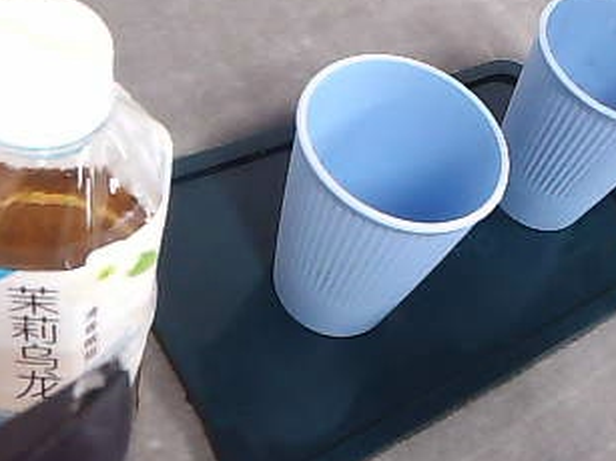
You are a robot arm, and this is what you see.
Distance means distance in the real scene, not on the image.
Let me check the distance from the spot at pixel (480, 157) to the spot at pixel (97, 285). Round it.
7 inches

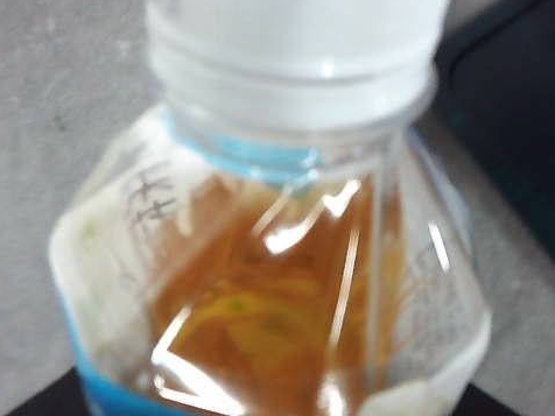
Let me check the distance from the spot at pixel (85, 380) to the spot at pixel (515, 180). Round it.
9 inches

